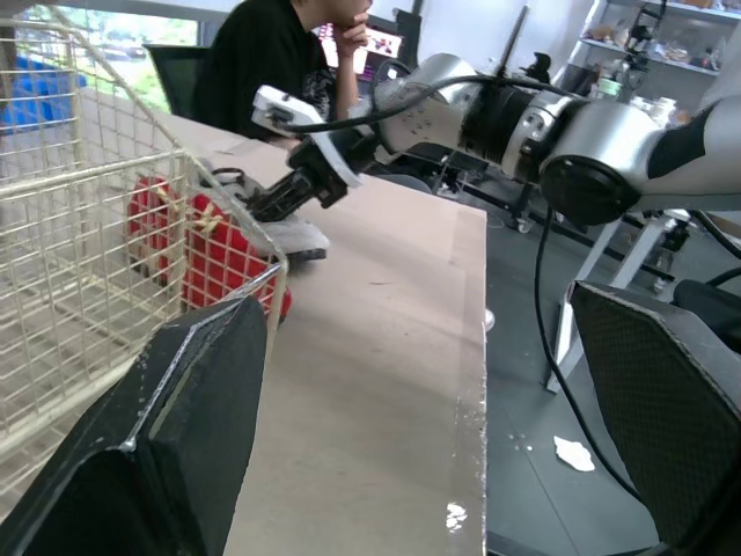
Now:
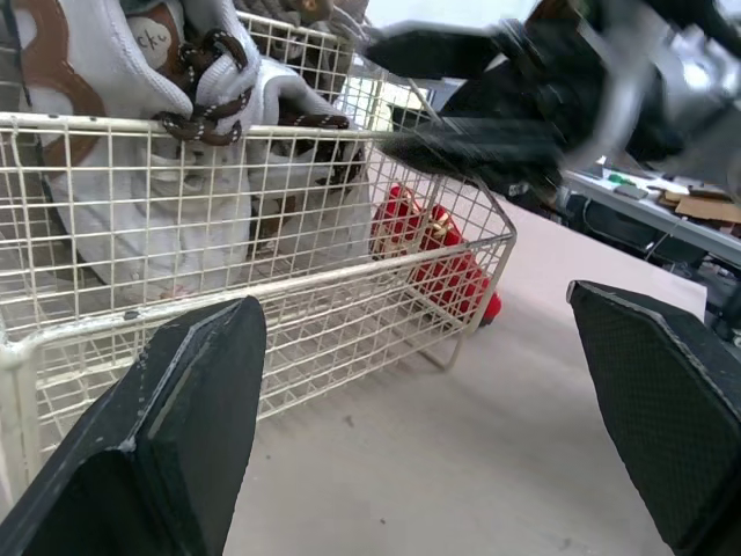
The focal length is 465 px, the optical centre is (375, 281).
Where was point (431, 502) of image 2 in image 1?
out of view
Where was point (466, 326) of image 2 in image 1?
hidden
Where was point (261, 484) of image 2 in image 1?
out of view
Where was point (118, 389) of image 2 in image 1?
on the gripper
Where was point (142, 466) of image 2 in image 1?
on the gripper
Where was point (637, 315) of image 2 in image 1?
on the gripper
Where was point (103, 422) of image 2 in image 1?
on the gripper
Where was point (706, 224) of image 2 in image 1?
hidden
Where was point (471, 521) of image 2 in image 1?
out of view
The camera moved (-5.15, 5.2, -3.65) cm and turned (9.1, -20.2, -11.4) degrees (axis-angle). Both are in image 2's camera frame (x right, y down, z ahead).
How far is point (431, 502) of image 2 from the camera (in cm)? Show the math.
Same point in image 1: out of view, so can't triangulate
Depth ≈ 22.0 cm
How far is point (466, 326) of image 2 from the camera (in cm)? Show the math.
Same point in image 1: hidden, so can't triangulate
Depth ≈ 34.7 cm
